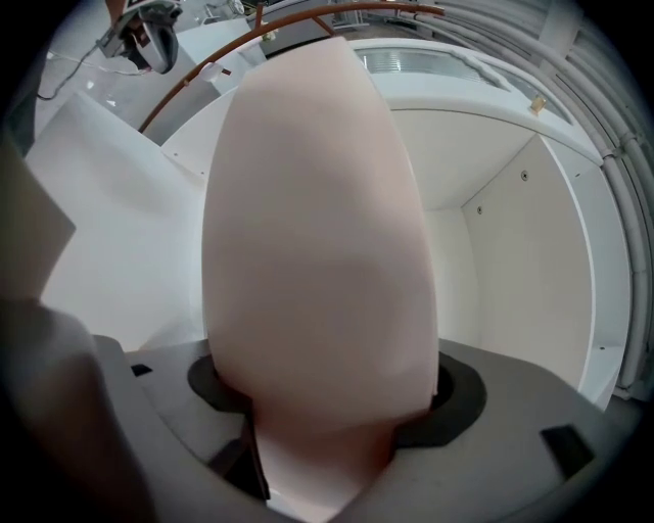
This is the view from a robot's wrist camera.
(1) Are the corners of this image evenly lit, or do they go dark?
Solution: The corners go dark, fading to black around the rounded wide-angle view.
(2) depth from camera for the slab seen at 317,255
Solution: Looks like 0.07 metres.
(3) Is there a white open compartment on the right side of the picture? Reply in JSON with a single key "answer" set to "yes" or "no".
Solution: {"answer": "yes"}
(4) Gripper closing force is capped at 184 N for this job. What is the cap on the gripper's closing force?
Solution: The closing force is capped at 184 N.
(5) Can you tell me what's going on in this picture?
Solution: A wide-angle gripper camera shows a large, smooth, pale pinkish piece between dark gripper parts, with white open compartments behind it and pipes along the right edge.
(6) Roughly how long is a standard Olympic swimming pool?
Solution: A standard Olympic swimming pool is 50 metres long.
